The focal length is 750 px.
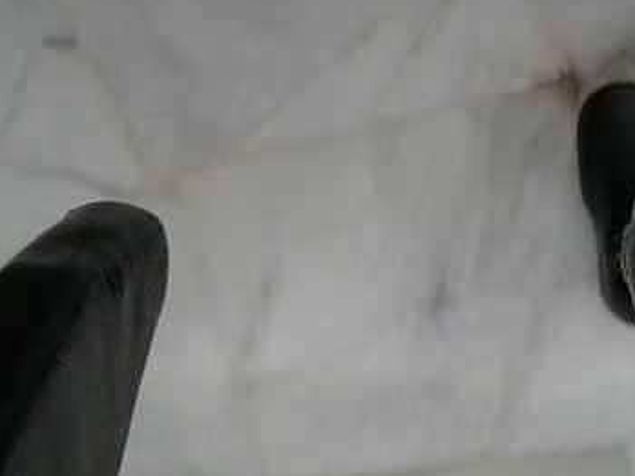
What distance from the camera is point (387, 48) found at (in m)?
0.614

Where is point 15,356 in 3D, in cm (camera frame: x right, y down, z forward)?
(-2.6, 1.0, 6.6)

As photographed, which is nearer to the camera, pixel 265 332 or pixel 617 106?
pixel 617 106

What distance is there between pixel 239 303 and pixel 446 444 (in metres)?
0.229

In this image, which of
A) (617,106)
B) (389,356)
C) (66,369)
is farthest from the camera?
(389,356)

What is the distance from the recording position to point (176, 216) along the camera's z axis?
0.696m

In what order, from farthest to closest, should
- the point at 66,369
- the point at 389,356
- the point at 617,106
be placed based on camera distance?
the point at 389,356 → the point at 617,106 → the point at 66,369

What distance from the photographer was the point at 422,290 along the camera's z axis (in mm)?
652

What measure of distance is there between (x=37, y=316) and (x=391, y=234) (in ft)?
1.919

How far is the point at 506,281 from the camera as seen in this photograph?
63.2cm

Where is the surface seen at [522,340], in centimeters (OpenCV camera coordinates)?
(17.9, 8.9, 63.9)

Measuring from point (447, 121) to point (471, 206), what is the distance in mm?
76

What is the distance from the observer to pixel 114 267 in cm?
8.2

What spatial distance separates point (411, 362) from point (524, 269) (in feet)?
0.435

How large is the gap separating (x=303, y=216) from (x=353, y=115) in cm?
10.1

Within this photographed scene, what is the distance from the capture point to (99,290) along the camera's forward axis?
0.254 feet

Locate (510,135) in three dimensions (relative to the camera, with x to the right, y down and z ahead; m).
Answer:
(0.161, -0.086, 0.606)

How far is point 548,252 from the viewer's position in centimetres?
61.8

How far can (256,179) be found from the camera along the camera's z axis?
66.7 centimetres

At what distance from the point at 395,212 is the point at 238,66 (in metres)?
0.189

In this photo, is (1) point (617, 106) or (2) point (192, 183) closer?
(1) point (617, 106)

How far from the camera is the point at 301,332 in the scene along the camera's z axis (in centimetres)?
69.0

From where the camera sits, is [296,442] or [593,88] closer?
[593,88]
